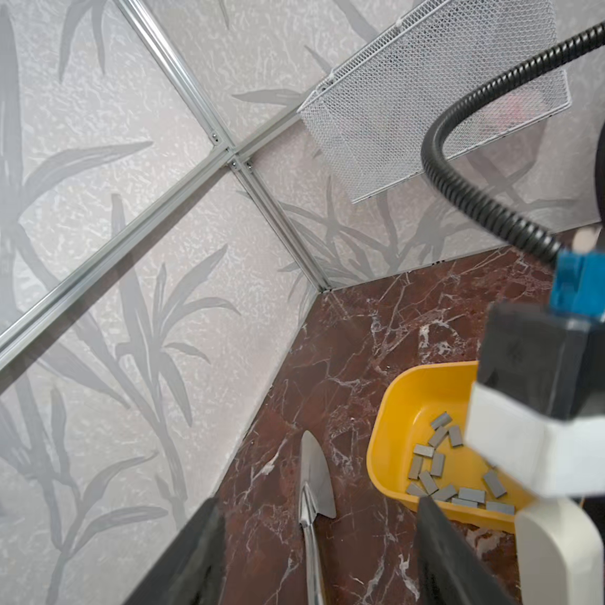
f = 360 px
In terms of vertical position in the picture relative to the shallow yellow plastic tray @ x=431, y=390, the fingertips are further down.
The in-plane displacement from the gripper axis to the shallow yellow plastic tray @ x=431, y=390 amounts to 15.7cm to the right and 21.3cm down.
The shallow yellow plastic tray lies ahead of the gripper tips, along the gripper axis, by 32.5cm.
